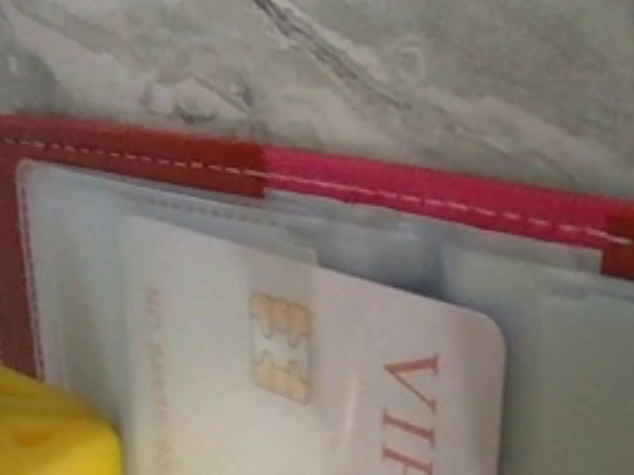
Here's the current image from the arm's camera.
<question>Estimate the extra distance from the camera to point (13,171) compared with point (623,277).</question>
<answer>2.3 in</answer>
<question>Estimate the true distance between point (157,401) and point (13,171).</question>
<answer>1.5 in</answer>
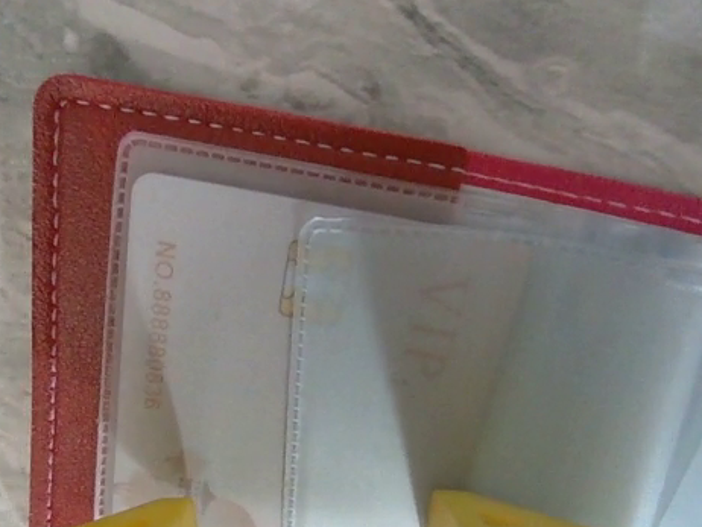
<question>Estimate the true distance between point (32,44) and point (623,473).</question>
<answer>4.2 in</answer>
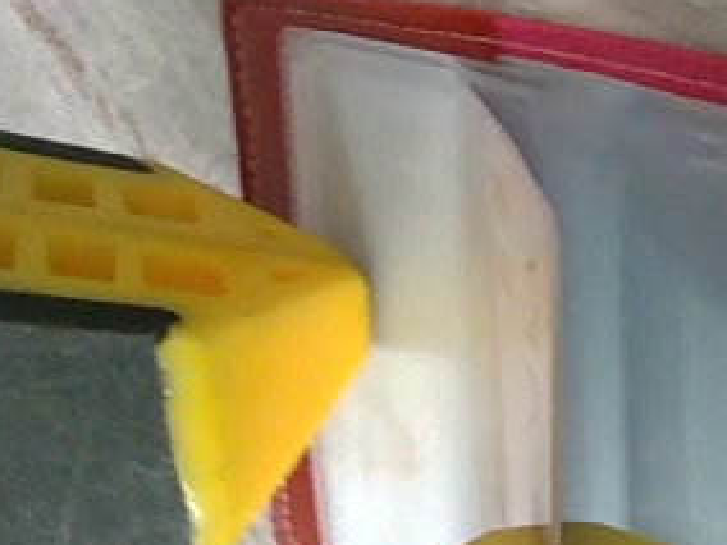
<question>Estimate the true distance between point (285,52) and point (62,234).</question>
<answer>1.8 in</answer>
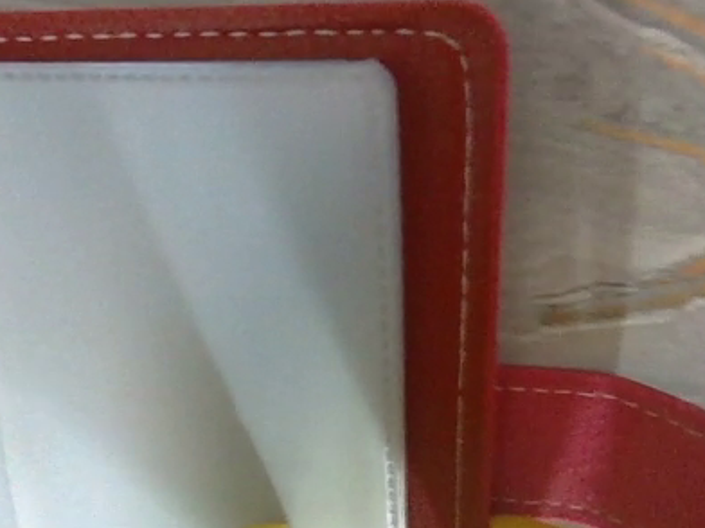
<question>Estimate the true distance between point (319,123) and point (274,87).</question>
<answer>0.2 in</answer>
